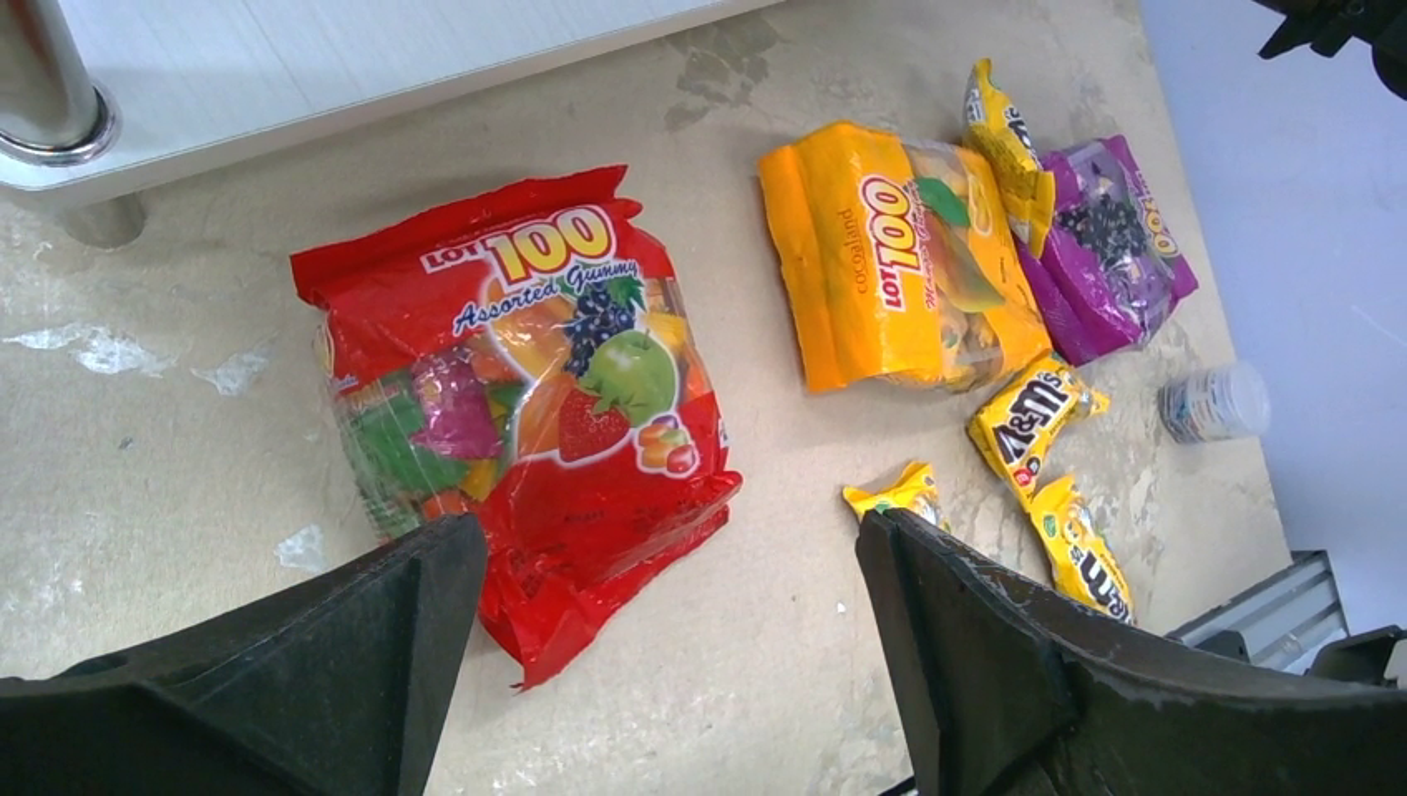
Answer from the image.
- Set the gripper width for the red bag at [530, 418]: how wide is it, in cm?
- 13.1cm
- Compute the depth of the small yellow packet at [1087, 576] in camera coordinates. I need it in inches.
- 17.7in
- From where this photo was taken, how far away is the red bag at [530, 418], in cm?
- 23.7cm
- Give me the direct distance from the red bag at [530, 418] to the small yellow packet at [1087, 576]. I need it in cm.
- 38.2cm
